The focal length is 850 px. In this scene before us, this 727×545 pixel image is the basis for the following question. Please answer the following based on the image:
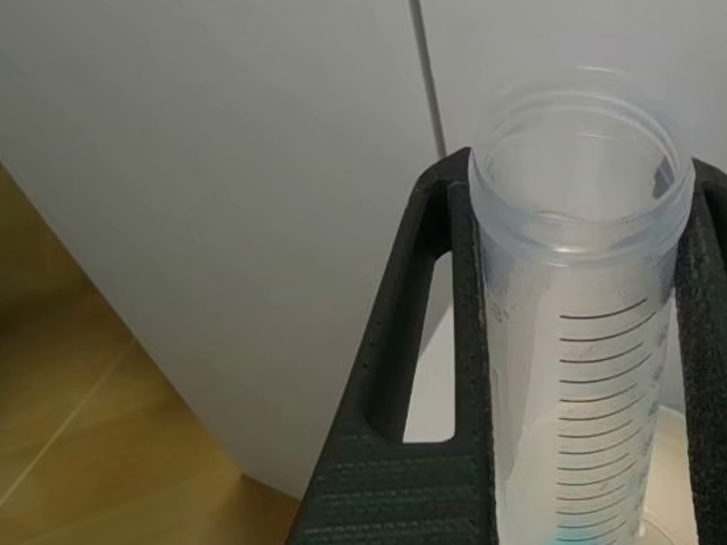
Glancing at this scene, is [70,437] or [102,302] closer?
[70,437]

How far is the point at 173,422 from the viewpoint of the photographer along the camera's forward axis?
127.9cm

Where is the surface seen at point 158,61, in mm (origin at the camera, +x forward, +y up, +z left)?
(479, 116, 109)

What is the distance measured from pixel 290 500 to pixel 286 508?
1.1 centimetres

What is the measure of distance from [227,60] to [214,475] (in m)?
0.870

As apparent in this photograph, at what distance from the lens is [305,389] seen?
80.4cm

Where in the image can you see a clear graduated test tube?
(577,359)

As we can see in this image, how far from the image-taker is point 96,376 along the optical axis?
1363 millimetres

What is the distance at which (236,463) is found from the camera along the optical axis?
118.3cm

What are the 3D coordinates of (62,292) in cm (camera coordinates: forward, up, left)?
(148.9, -2.8, 48.0)

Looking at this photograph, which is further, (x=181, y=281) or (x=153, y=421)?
(x=153, y=421)

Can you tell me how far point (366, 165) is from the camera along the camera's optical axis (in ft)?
1.476

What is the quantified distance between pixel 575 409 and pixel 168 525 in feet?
3.722

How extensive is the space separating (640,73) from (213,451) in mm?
1032

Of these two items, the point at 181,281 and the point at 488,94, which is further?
the point at 181,281

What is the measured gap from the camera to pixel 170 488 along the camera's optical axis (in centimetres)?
121.7

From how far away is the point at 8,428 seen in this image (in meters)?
1.346

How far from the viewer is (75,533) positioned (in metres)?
1.213
